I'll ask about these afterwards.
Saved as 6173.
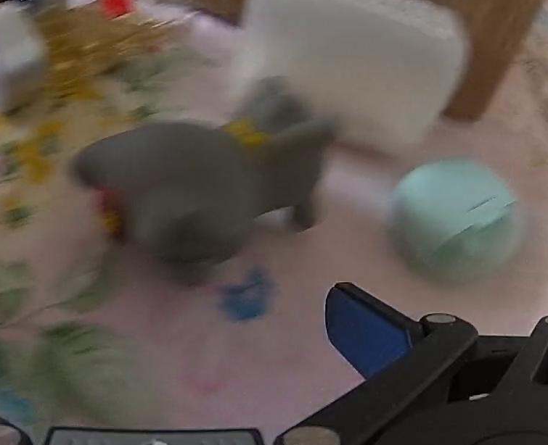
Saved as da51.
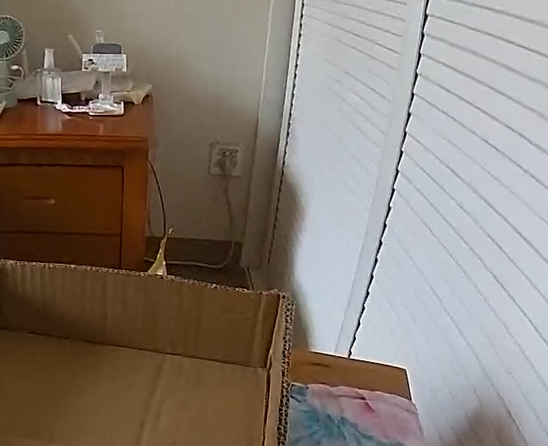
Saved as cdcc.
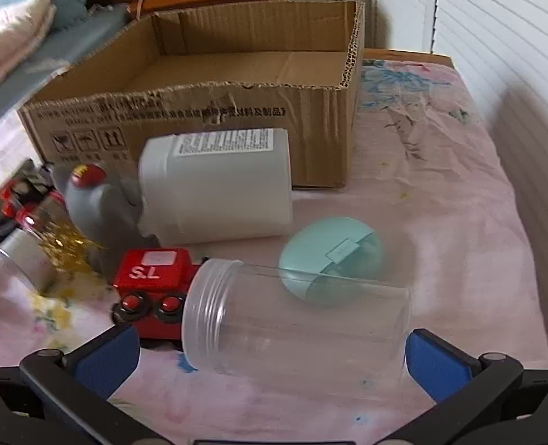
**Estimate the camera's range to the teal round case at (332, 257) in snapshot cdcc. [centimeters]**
The distance between the lens and the teal round case at (332, 257) in snapshot cdcc is 21.1 cm.

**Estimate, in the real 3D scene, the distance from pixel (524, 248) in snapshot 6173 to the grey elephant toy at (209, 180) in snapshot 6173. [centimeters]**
The vector from pixel (524, 248) in snapshot 6173 to the grey elephant toy at (209, 180) in snapshot 6173 has a length of 14.6 cm.

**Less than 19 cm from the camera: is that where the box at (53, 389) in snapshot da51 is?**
no

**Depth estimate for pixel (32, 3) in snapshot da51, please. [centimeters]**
Pixel (32, 3) in snapshot da51 is at a depth of 134.7 cm.

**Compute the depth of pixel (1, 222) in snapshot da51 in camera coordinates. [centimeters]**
Pixel (1, 222) in snapshot da51 sits 116.1 cm from the camera.

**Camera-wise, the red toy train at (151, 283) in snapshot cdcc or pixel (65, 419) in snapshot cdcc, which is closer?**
Of the red toy train at (151, 283) in snapshot cdcc and pixel (65, 419) in snapshot cdcc, the one in front from the camera's view is pixel (65, 419) in snapshot cdcc.

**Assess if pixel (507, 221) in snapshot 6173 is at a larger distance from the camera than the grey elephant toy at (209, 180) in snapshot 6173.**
yes

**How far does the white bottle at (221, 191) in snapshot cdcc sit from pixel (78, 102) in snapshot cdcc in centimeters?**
The real-world distance between pixel (78, 102) in snapshot cdcc and the white bottle at (221, 191) in snapshot cdcc is approximately 13.1 cm.

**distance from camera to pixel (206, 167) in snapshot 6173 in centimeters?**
The range from the camera to pixel (206, 167) in snapshot 6173 is 14.4 cm.

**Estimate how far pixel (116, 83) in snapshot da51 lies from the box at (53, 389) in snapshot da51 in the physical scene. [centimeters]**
The distance of the box at (53, 389) in snapshot da51 from pixel (116, 83) in snapshot da51 is about 105.6 cm.

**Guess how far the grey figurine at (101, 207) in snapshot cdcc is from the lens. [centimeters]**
The estimated depth of the grey figurine at (101, 207) in snapshot cdcc from the camera is 19.8 cm.

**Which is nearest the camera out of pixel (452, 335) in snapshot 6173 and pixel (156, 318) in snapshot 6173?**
Pixel (452, 335) in snapshot 6173 and pixel (156, 318) in snapshot 6173 differ in depth, and the closer of them is pixel (452, 335) in snapshot 6173.

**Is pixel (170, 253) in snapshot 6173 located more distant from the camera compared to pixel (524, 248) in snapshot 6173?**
no

